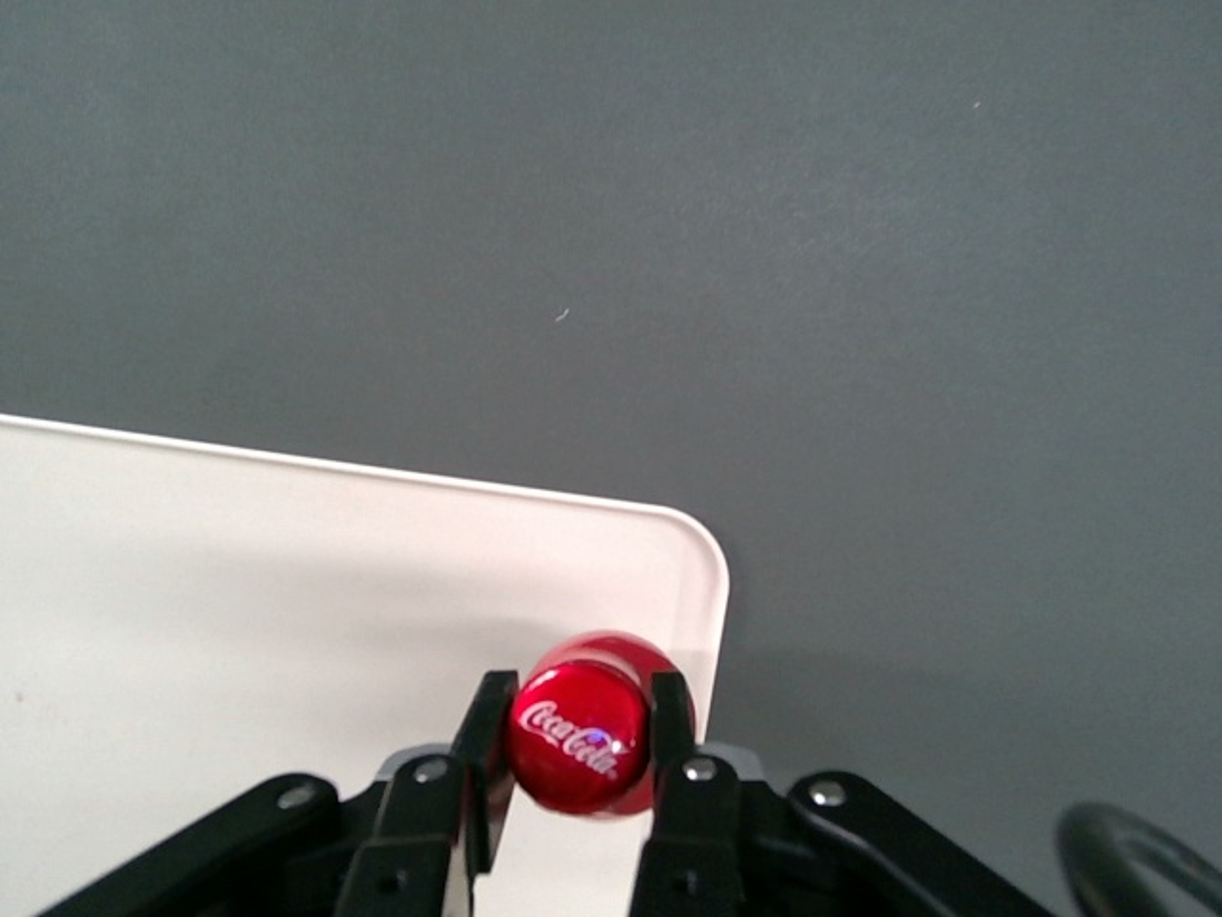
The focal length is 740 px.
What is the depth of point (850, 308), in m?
0.319
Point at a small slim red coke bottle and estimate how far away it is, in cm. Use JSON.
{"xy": [579, 715], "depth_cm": 13.6}
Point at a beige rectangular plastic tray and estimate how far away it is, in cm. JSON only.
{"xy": [226, 619], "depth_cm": 32.2}
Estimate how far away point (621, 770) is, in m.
0.134
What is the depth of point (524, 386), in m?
0.319
